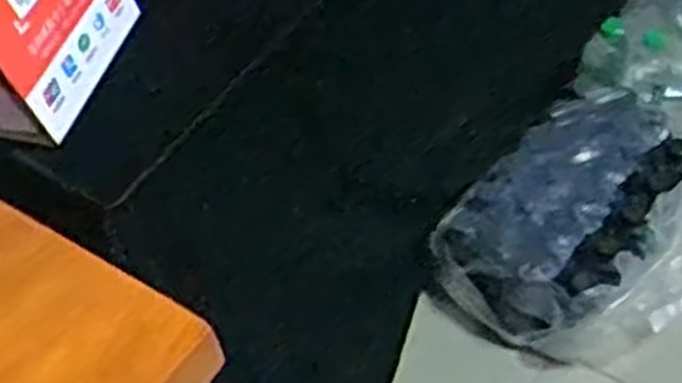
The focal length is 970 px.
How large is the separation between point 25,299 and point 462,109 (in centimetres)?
83.5

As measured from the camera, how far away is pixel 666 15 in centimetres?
135.8

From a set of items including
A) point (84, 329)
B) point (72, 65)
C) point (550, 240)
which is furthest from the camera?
point (550, 240)

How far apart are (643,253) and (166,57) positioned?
25.62 inches

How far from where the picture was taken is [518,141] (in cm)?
126.1

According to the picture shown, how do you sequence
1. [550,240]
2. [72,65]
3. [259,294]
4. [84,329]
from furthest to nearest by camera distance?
1. [259,294]
2. [550,240]
3. [72,65]
4. [84,329]

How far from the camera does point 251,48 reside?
1250 mm

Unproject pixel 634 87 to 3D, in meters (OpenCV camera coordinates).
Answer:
(0.416, -0.148, 1.370)

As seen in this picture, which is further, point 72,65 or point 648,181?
point 648,181

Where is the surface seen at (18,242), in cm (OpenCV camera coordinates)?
(-16.4, 2.6, 49.9)

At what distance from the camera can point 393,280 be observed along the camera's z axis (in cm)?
130.3

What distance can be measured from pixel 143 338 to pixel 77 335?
0.103 feet

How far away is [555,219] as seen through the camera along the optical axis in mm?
1214

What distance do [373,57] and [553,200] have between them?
0.948ft

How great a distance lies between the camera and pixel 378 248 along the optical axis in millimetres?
1297

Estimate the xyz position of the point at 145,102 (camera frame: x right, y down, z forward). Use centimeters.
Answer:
(-24.9, -11.4, 124.1)

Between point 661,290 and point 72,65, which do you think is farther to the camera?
point 661,290

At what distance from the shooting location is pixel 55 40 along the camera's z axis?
536 millimetres

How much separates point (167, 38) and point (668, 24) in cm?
69.3

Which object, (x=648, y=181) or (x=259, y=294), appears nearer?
(x=648, y=181)

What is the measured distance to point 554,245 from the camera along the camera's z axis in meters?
1.196

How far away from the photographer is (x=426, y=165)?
1206 millimetres

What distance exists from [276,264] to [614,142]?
19.20 inches
